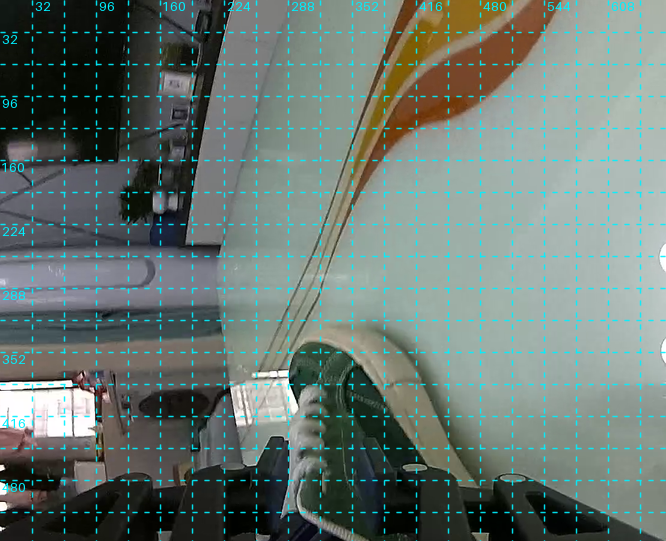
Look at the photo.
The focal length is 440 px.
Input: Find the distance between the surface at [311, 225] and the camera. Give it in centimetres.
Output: 45 centimetres
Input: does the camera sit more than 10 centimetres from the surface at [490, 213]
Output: yes
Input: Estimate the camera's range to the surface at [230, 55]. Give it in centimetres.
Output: 166 centimetres
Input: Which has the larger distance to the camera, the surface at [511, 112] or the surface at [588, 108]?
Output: the surface at [511, 112]
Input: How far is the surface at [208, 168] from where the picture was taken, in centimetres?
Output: 204 centimetres
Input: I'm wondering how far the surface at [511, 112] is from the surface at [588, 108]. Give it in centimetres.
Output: 5 centimetres
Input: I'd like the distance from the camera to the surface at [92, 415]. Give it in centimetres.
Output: 334 centimetres
